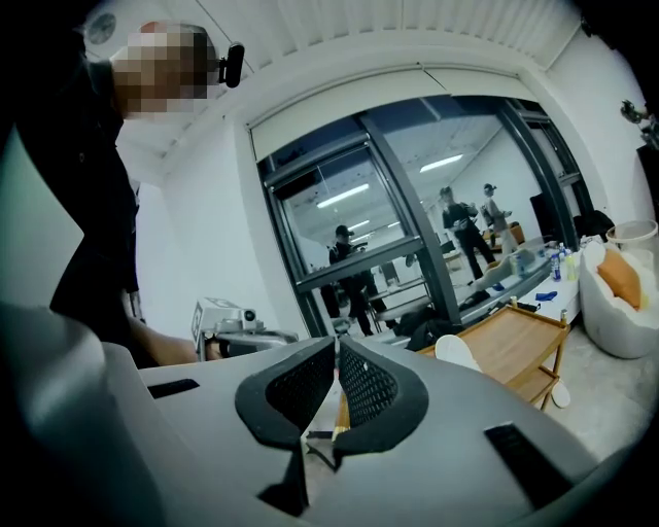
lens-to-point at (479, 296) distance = 38.0 inches
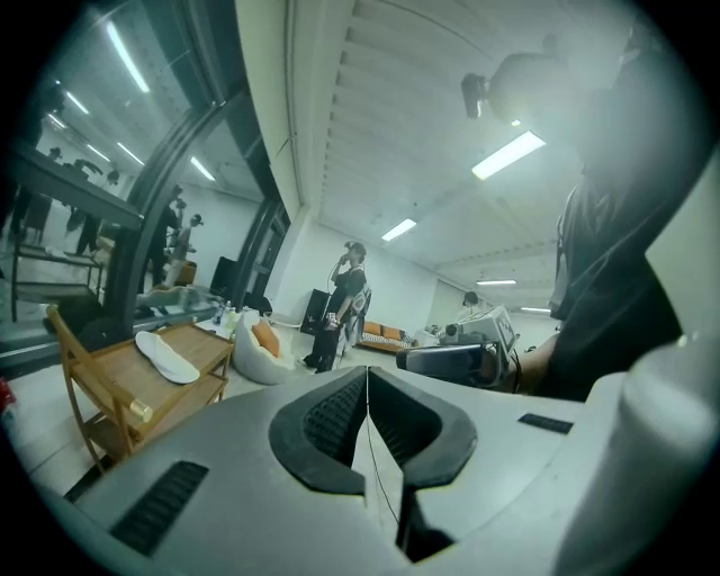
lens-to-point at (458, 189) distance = 77.1 inches
